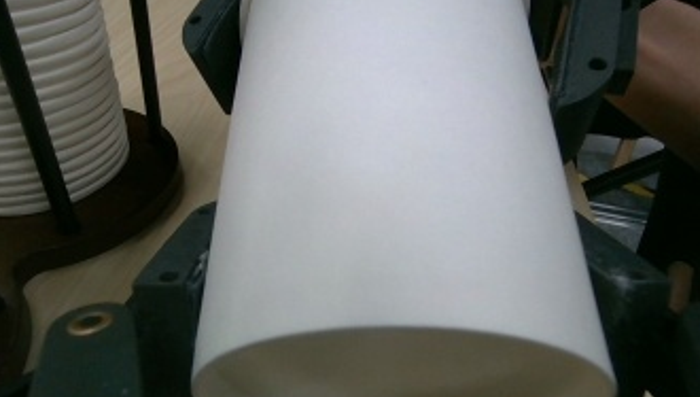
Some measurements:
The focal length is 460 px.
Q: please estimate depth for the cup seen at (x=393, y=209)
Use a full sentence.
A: The photo places the cup seen at (x=393, y=209) at a depth of 2.1 inches.
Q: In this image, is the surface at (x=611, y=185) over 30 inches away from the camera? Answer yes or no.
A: yes
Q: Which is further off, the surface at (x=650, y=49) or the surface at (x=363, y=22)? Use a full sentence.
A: Measured from the camera, the farther of the surface at (x=650, y=49) and the surface at (x=363, y=22) is the surface at (x=650, y=49).
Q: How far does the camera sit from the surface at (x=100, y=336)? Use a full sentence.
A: From the lens, the surface at (x=100, y=336) is about 2.3 inches away.
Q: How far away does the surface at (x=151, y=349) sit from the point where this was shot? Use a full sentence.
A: The camera sees the surface at (x=151, y=349) at a depth of 2.6 inches.
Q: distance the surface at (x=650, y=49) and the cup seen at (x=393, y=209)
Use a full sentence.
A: The actual distance between the surface at (x=650, y=49) and the cup seen at (x=393, y=209) is close to 9.9 inches.
